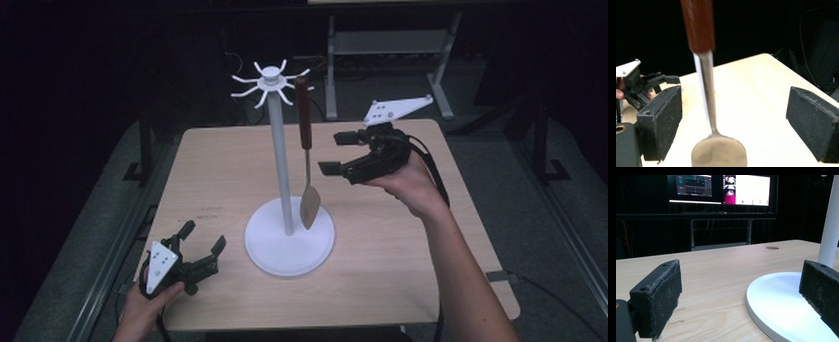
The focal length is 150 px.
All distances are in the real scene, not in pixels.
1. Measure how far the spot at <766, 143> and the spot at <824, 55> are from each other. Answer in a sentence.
As the crow flies, the spot at <766, 143> to the spot at <824, 55> is 124.0 centimeters.
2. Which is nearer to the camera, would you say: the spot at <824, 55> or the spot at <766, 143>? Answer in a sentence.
Between the spot at <766, 143> and the spot at <824, 55>, the nearer to the camera turns out to be the spot at <766, 143>.
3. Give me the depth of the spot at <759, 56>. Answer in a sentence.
The picture puts the spot at <759, 56> at a depth of 68.4 centimeters.
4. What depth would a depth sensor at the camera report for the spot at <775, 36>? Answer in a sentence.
From the viewpoint of this photo, the spot at <775, 36> is 136.6 centimeters away.
